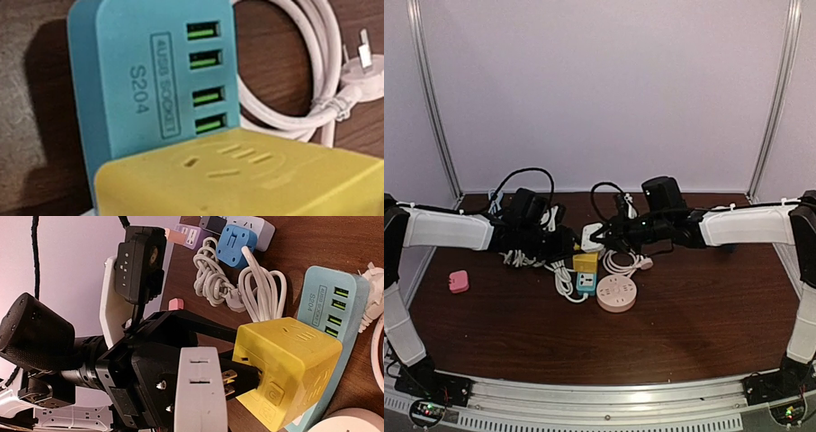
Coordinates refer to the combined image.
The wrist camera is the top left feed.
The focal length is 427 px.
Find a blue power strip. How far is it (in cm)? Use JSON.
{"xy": [155, 87], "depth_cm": 12.9}
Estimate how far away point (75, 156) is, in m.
0.163
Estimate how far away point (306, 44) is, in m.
0.257
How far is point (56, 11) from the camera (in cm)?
16.6
